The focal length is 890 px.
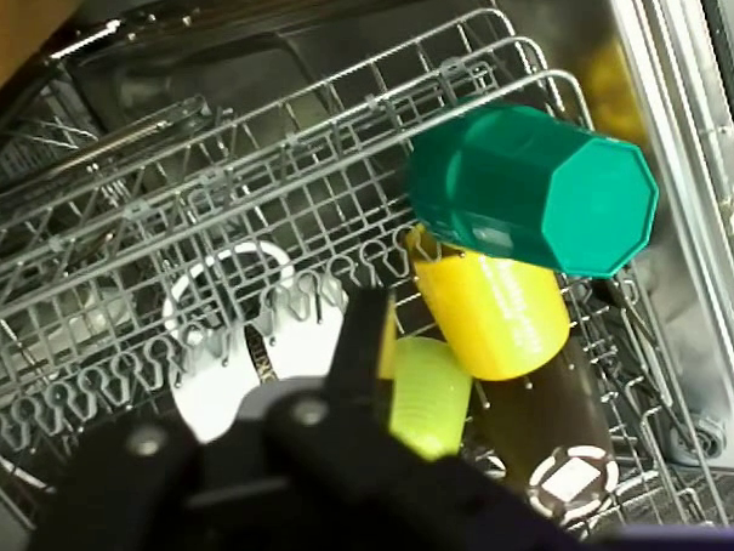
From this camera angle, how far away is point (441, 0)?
2.136 ft

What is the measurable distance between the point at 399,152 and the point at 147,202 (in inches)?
5.44

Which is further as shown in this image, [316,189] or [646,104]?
[646,104]

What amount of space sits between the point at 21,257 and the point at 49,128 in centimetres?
40.4

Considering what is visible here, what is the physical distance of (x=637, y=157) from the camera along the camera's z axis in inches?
15.30

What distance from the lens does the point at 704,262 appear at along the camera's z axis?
684mm

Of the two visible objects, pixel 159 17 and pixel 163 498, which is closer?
pixel 163 498

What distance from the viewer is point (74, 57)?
36.10 inches

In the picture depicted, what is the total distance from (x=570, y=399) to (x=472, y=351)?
0.249 ft

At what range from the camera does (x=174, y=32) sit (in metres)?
0.844

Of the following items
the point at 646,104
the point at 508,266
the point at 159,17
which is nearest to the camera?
the point at 508,266

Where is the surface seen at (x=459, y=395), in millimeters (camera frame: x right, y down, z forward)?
(63, 81, 605)

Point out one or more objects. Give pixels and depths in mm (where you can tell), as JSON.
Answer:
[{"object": "octagonal green tumbler", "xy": [536, 192], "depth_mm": 394}, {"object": "dishwasher rack", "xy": [124, 254]}]

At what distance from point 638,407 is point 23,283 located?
0.492 metres

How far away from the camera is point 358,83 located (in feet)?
1.875

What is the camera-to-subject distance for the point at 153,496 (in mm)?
100

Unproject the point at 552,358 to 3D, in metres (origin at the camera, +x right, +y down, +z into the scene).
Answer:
(0.124, 0.055, 0.586)

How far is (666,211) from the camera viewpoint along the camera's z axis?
0.674m
